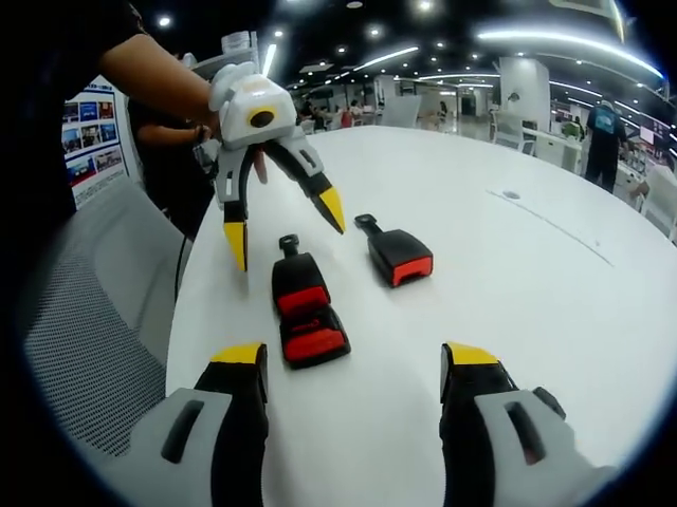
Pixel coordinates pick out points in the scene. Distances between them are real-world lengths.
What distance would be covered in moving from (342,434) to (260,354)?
87 millimetres

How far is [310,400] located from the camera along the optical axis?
13.8cm

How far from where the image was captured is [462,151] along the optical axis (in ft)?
2.330

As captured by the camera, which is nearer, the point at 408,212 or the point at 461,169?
the point at 408,212

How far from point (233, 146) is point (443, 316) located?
26.0 centimetres

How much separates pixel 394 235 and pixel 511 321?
6.26 inches

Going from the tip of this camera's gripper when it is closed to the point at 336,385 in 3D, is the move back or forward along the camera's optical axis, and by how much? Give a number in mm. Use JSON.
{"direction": "forward", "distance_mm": 22}

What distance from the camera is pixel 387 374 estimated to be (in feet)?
0.490

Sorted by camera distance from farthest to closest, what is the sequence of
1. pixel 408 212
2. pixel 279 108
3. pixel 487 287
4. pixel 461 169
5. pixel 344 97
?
pixel 344 97 > pixel 461 169 > pixel 408 212 > pixel 487 287 > pixel 279 108

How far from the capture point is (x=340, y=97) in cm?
527.7

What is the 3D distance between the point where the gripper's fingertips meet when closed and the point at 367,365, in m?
0.045

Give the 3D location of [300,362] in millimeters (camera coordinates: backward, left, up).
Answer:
(-158, 35, -88)

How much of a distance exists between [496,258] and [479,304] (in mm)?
85

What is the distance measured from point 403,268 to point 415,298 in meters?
0.031

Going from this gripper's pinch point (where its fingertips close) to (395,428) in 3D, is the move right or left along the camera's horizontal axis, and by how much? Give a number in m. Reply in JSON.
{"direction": "right", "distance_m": 0.030}

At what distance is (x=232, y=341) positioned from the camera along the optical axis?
7.41 inches

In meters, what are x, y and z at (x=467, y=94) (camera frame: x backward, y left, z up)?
(-3.662, -2.815, 3.624)

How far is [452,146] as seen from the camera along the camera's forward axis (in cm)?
79.2

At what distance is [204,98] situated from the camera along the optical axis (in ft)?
0.649

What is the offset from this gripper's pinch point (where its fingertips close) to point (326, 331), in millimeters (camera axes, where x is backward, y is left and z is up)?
(-36, 18, 1)

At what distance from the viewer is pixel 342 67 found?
4653 mm

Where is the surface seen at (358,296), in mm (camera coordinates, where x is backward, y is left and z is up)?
(-221, -13, -45)

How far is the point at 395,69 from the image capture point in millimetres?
4519

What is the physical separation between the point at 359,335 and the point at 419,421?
91mm

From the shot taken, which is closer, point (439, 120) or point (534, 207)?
point (534, 207)

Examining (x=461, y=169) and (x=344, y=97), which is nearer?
(x=461, y=169)

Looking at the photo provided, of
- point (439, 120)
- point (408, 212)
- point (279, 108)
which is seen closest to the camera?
point (279, 108)
